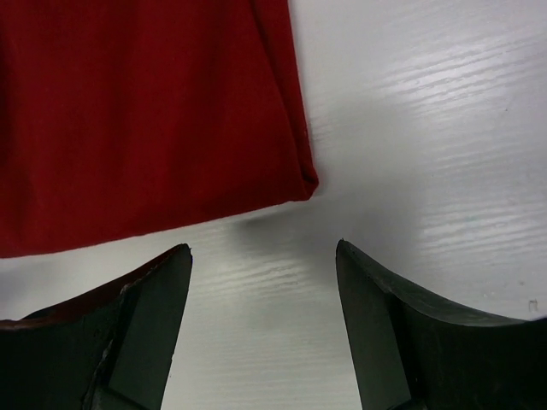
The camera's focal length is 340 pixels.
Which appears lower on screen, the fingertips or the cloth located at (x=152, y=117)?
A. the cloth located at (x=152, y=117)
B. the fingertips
B
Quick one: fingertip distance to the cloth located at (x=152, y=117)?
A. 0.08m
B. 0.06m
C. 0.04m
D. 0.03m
A
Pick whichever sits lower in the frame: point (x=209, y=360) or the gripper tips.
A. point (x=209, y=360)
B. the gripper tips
A
